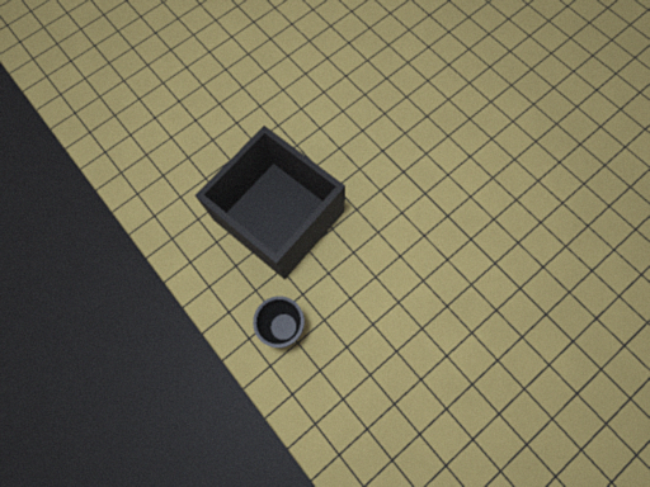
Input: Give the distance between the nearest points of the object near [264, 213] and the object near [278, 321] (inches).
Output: 1.1
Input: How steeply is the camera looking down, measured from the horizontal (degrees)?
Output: 72
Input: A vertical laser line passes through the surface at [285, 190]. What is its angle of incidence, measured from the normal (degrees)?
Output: 0
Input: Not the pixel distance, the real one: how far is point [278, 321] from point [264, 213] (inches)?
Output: 5.4
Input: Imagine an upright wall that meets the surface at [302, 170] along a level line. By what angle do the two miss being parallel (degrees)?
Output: 1
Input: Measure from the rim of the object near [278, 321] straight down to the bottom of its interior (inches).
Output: 1.9
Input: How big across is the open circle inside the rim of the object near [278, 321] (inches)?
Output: 1.9
